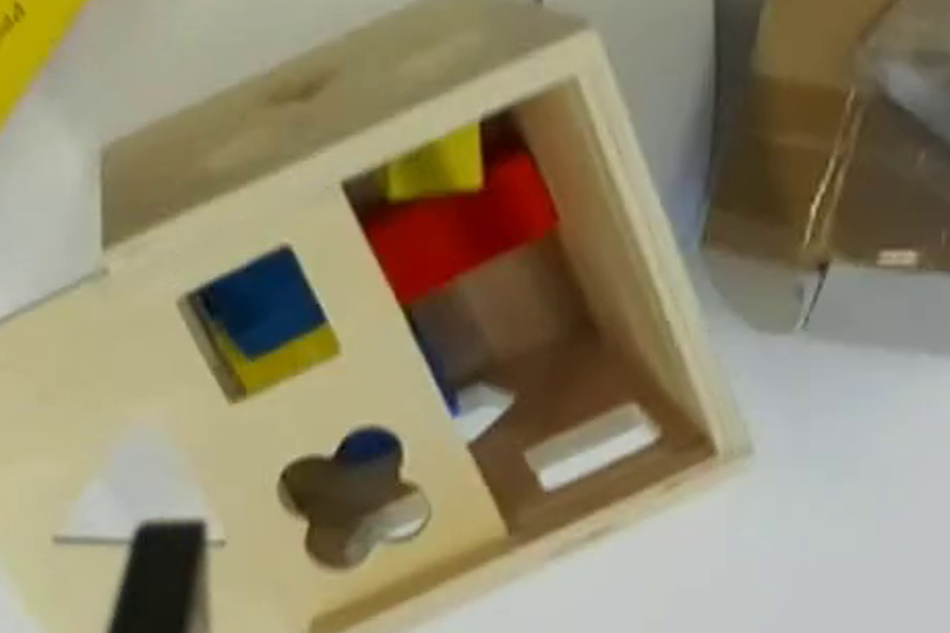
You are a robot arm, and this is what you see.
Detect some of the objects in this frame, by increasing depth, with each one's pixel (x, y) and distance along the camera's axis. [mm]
- blue toy block: [268, 305], 426 mm
- red toy block: [421, 247], 502 mm

